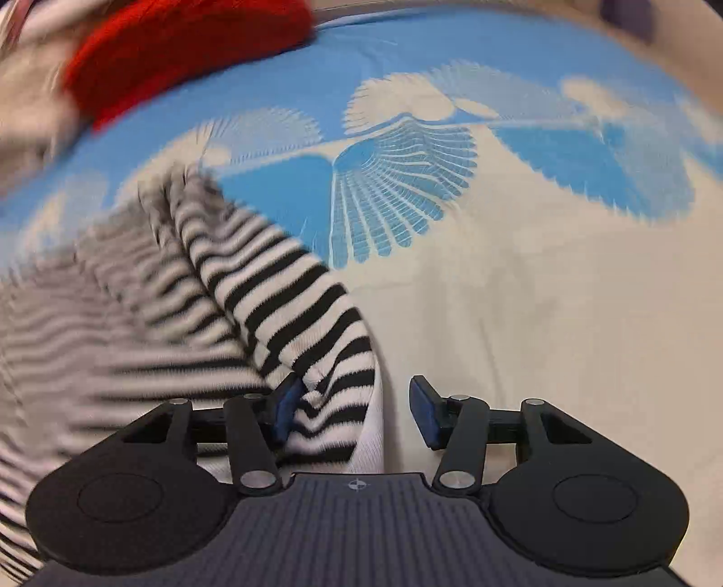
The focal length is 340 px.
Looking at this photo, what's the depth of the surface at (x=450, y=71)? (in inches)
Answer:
About 14.9 in.
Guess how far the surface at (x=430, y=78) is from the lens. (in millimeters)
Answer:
About 367 mm.
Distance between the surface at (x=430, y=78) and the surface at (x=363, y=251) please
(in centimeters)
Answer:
About 31.1 cm.
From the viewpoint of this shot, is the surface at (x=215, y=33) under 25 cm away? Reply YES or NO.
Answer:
NO.
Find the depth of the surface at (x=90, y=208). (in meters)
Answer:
About 0.354 m.
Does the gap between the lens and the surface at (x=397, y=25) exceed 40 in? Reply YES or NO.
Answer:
NO.
